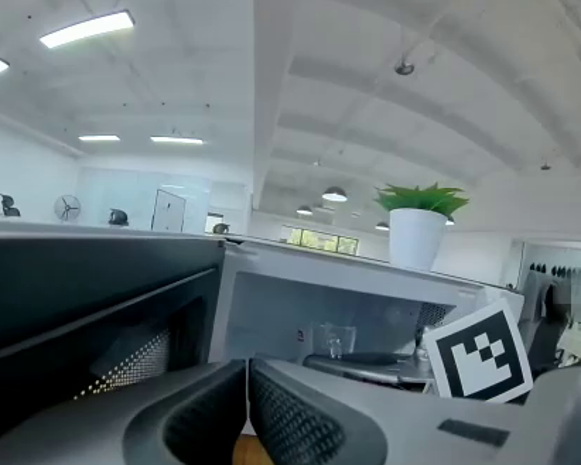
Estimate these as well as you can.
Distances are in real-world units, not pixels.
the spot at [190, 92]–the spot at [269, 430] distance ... 507 centimeters
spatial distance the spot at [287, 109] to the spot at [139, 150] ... 398 centimeters
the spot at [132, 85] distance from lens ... 313 centimeters
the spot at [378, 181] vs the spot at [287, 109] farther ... the spot at [378, 181]
